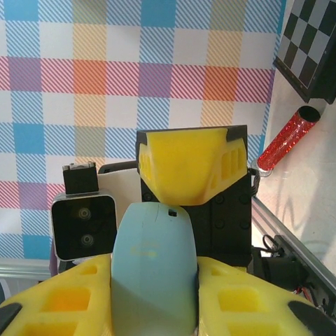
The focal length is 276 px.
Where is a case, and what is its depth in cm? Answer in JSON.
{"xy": [154, 266], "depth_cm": 7.7}
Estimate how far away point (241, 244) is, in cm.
16.7
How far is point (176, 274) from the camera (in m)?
0.076
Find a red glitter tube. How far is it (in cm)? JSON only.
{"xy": [289, 136], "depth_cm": 52.4}
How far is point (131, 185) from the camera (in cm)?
19.6
